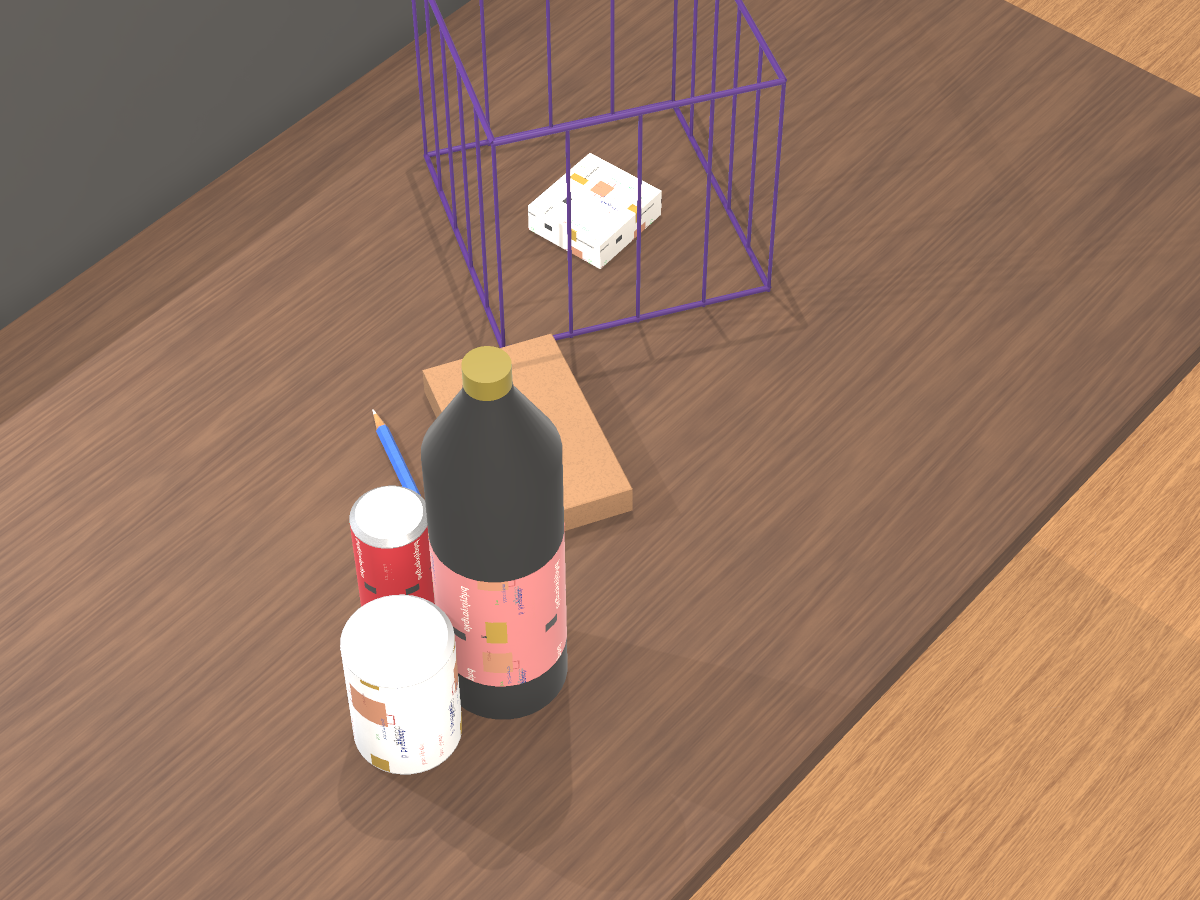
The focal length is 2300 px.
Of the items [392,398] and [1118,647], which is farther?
[1118,647]

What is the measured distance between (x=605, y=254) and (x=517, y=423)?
489 mm

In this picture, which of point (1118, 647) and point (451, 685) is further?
point (1118, 647)

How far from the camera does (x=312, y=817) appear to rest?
1525 mm

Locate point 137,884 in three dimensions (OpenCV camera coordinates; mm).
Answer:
(-300, 282, 1492)

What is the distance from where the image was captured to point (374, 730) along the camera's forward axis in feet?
4.950

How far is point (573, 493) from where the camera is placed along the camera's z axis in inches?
65.78

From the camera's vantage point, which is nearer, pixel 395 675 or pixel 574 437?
pixel 395 675

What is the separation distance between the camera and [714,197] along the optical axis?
1.912 meters

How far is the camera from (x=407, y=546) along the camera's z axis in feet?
4.959

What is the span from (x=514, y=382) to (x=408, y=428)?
88 mm

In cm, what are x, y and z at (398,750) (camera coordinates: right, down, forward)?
(-13.3, 19.9, 151.9)

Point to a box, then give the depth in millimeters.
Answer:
(594, 210), 1861 millimeters

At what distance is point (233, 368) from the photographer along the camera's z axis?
5.866ft

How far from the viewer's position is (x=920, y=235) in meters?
1.882

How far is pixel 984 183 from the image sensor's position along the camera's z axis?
1922 mm

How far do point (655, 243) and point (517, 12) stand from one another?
0.320 metres

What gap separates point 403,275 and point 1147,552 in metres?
1.324
